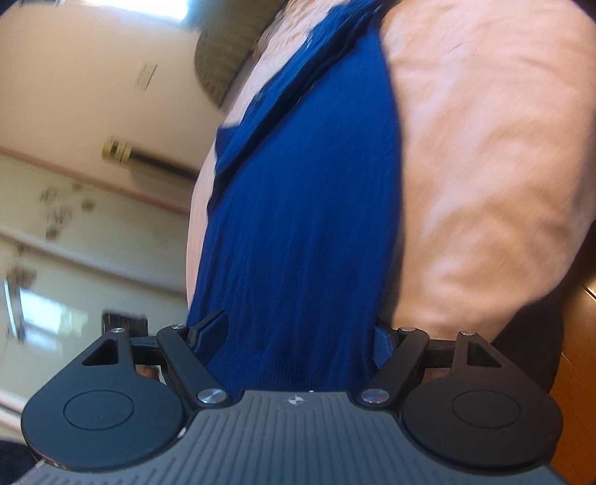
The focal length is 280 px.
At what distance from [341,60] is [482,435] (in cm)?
33.9

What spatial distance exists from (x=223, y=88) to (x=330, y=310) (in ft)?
5.522

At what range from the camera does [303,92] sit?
31.8 centimetres

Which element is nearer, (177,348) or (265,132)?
(177,348)

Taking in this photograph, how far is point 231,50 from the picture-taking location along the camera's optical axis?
1309mm

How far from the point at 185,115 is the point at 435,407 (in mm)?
1823

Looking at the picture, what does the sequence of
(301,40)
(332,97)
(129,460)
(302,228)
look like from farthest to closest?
(301,40), (332,97), (302,228), (129,460)

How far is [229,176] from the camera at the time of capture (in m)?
0.467

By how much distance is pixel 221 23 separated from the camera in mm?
1189

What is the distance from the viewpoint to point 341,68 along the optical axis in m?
0.255

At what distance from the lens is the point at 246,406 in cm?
5.4

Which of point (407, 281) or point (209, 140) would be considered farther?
point (209, 140)

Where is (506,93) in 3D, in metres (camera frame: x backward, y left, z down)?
(-0.098, -0.113, -0.084)

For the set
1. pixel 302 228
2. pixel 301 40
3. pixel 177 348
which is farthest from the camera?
pixel 301 40

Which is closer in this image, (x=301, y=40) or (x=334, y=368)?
(x=334, y=368)

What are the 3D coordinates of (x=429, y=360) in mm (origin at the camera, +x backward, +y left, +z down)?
(-81, -45, 37)

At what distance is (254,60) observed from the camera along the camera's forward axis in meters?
1.385

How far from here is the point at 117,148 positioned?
1.230m

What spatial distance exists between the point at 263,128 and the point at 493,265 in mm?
360

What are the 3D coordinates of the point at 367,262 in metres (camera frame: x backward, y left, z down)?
(-0.155, -0.041, 0.006)

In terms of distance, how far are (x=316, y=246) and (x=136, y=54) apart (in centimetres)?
181.7

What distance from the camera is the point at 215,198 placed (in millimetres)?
495

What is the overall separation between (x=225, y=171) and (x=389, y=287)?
0.395 metres
